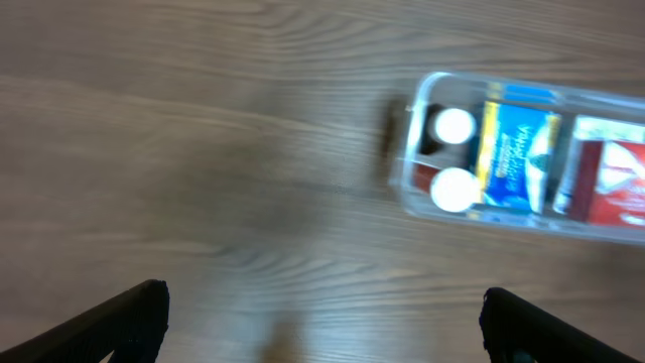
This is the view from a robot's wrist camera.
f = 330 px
Fingers closer to the container at (460, 91) or the red box at (608, 203)? Reply in plain English.
The container is nearest.

